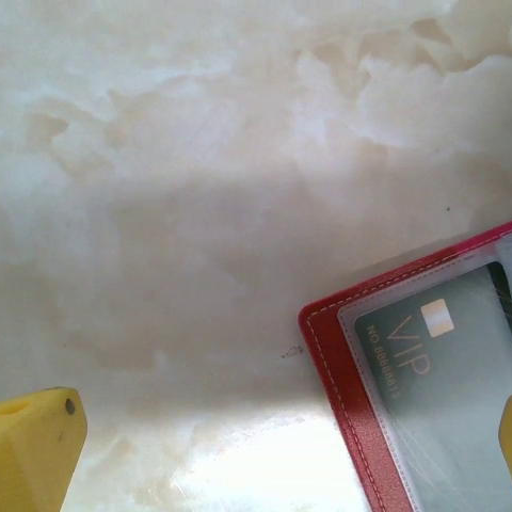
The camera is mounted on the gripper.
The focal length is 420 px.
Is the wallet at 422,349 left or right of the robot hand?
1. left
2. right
2
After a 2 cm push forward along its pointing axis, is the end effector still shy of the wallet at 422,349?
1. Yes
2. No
1
